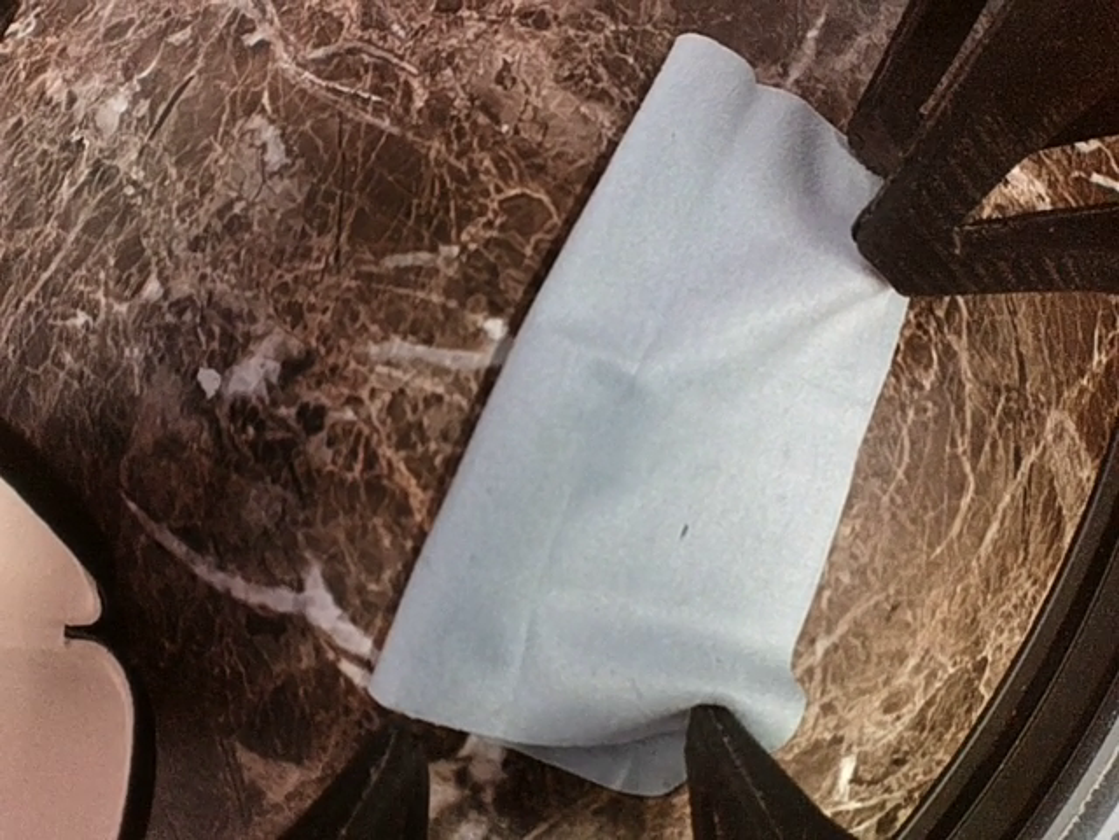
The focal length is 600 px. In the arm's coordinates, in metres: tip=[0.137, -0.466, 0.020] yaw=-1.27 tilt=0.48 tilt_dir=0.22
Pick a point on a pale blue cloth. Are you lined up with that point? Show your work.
Pale blue cloth: pixel (665, 438)
Going straight down, the gripper lands at: (558, 733)
Error right in the picture ≈ 0.018 m
Error up in the picture ≈ 0.051 m
Picture right, in the arm's axes = (cos(yaw), sin(yaw)) = (cos(-1.27), sin(-1.27)) = (0.296, -0.955)
Picture up, in the arm's axes = (-sin(yaw), cos(yaw)) = (0.955, 0.296)
Move = error right × picture right + error up × picture up = 0.018 × (0.296, -0.955) + 0.051 × (0.955, 0.296) = (0.054, -0.002) m
Target = tip + move = (0.137, -0.466) + (0.054, -0.002) = (0.191, -0.468) m
Distance to move = √(0.054² + (-0.002)²) = 0.054 m
Lined up (within 0.02 m)? 0.054 ≥ 0.02, so no
